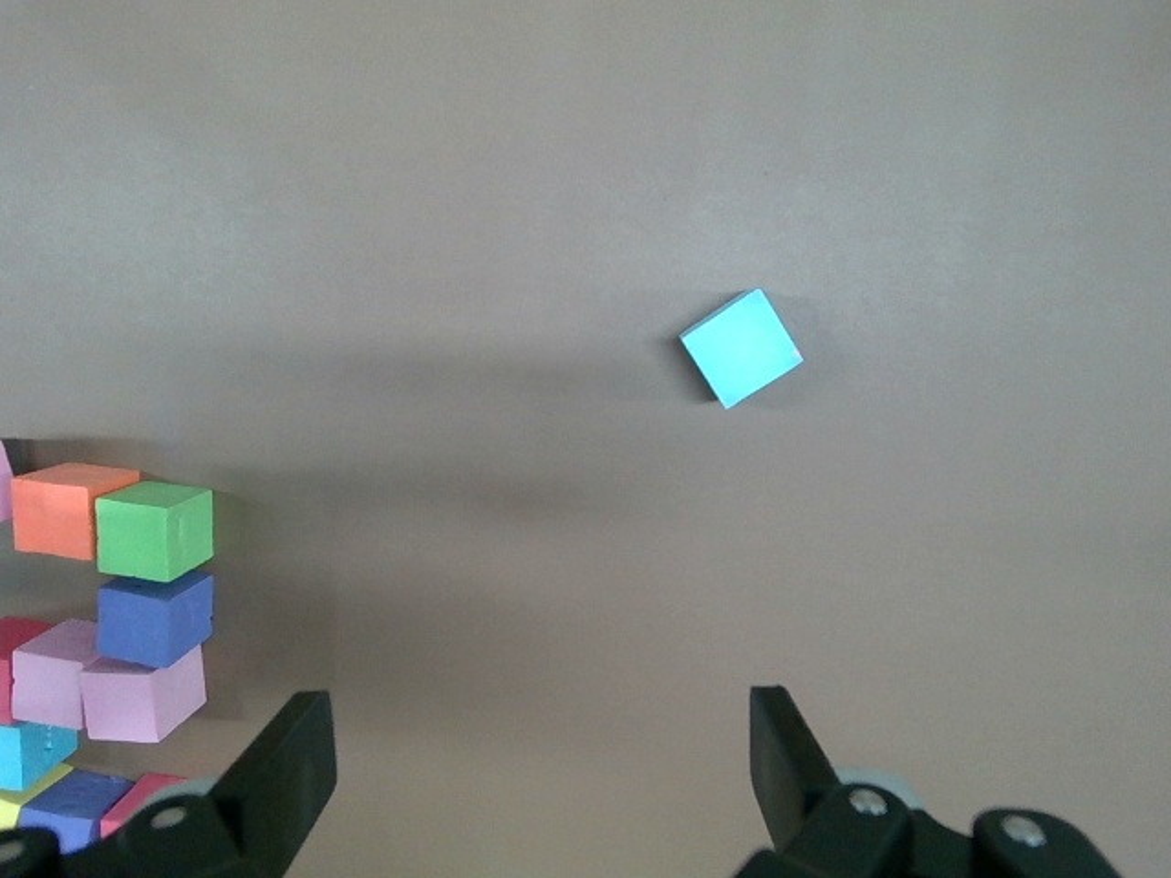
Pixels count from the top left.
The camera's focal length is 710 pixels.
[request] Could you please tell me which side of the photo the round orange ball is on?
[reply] The left, but it's a cube.
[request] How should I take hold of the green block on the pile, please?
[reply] Grip it gently by opposite sides and lift it slowly straight up so the neighbouring blocks don't topple.
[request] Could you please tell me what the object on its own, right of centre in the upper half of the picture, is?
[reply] A light blue cube
[request] Edge to edge, how wide is the light blue block at pixel [740, 350]? (in cm)
[reply] 6.4 cm
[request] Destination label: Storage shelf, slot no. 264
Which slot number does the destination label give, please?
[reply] Slot no. 264
